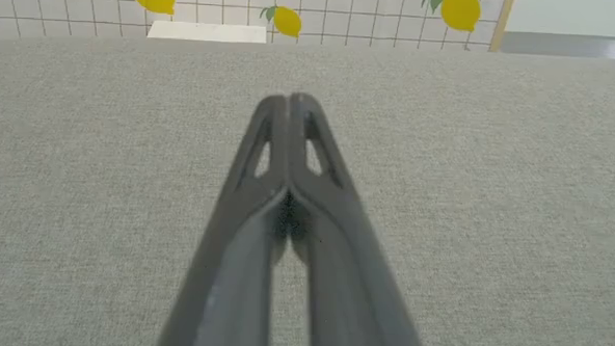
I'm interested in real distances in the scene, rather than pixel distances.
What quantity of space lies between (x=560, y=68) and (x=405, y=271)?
30.7 centimetres

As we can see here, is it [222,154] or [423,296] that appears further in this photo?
[222,154]

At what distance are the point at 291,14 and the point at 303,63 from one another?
56.1 centimetres

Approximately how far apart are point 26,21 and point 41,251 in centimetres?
83.5

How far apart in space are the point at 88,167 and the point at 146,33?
2.374 feet

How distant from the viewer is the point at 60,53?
1.355 feet

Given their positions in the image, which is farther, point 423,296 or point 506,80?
point 506,80

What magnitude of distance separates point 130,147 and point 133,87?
74 millimetres

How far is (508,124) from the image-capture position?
0.376 meters

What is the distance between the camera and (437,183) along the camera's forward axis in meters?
0.316

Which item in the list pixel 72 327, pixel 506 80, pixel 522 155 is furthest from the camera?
pixel 506 80

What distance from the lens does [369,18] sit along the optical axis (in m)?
0.962

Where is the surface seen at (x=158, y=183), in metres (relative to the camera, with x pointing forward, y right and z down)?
(0.295, -0.087, 0.006)

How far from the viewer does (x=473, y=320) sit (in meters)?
0.252

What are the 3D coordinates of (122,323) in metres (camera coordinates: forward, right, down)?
(0.231, -0.082, 0.065)

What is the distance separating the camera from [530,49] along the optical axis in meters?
1.229

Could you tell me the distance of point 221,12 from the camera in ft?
3.040

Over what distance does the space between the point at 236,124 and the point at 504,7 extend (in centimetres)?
81.0

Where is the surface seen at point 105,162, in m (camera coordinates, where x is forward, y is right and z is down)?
(0.305, -0.123, -0.006)

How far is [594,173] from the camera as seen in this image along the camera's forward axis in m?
0.341

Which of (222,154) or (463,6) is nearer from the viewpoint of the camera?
(222,154)

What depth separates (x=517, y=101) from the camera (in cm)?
40.6

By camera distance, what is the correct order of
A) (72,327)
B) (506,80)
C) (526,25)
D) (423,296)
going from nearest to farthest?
(72,327), (423,296), (506,80), (526,25)
